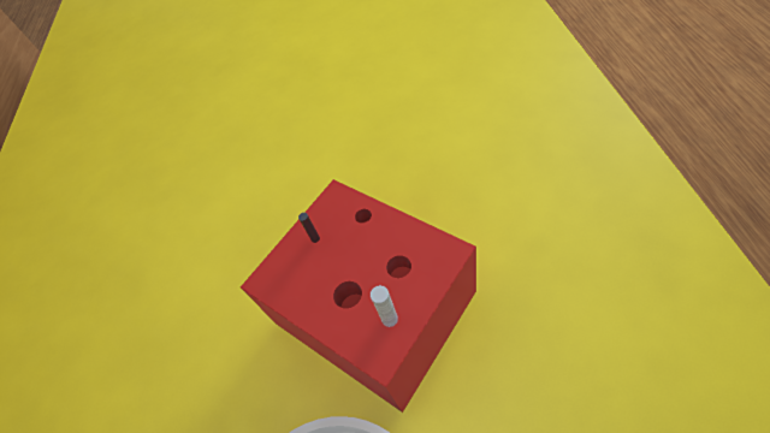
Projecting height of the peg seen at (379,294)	29 mm
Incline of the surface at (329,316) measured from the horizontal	0 deg
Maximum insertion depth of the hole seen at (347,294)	17 mm
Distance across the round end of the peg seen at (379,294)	8 mm
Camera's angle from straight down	35 deg
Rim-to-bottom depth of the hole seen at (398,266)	13 mm
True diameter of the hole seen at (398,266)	13 mm
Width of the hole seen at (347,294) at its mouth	15 mm
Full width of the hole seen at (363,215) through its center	10 mm
